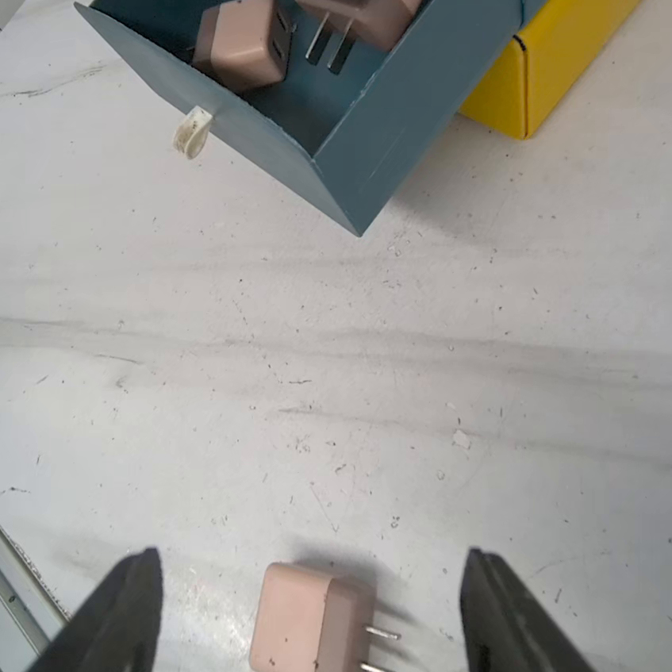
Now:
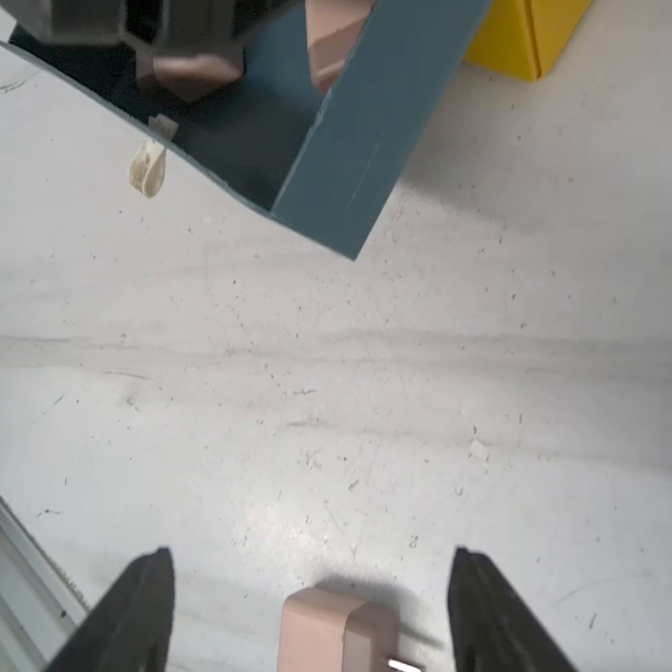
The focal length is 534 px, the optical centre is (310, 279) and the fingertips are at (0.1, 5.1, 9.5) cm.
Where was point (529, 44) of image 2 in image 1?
[522, 104]
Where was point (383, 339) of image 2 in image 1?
[379, 338]
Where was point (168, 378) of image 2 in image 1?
[163, 363]
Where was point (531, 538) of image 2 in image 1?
[505, 519]
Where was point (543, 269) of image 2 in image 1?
[527, 287]
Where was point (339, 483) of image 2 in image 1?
[327, 466]
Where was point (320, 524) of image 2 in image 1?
[304, 504]
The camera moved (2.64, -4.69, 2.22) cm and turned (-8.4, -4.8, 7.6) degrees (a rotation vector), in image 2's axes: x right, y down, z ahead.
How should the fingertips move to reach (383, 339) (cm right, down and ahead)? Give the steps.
In image 1: (379, 338)
Lens distortion: small
Corrected for the turn = (379, 338) rotated by (8.4, 4.8, -7.6) degrees = (427, 247)
Shift in y = 247 − 339 = -92 px
Pixels from centre = 247 − 279 = -32 px
Depth = (focal length × move down − pixels from centre × move ahead) ÷ shift = (534 × (-4.69) − (-32) × 2.22) ÷ (-92) = (-2504.46 − (-71.04)) ÷ (-92) = -2433.42 ÷ (-92) = 26.5 cm
Right of the camera ≈ 3.6 cm
Down from the camera ≈ 2.8 cm
Offset = (right, down, depth) − fingertips = (3.6, 2.8, 26.5) − (0.1, 5.1, 9.5) = (3.5, -2.3, 17.0) cm
Between the fingers? no
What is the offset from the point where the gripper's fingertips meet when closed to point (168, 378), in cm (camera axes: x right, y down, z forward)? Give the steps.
In image 1: (163, 363)
Lens distortion: small
Corrected for the turn = (163, 363) rotated by (8.4, 4.8, -7.6) degrees = (219, 299)
Shift in y = 299 − 378 = -79 px
Pixels from centre = 299 − 279 = 20 px
Depth = (focal length × move down − pixels from centre × move ahead) ÷ shift = (534 × (-4.69) − 20 × 2.22) ÷ (-79) = (-2504.46 − 44.4) ÷ (-79) = -2548.86 ÷ (-79) = 32.3 cm
Right of the camera ≈ -8.6 cm
Down from the camera ≈ 5.6 cm
Offset = (right, down, depth) − fingertips = (-8.6, 5.6, 32.3) − (0.1, 5.1, 9.5) = (-8.7, 0.5, 22.8) cm
Between the fingers? no
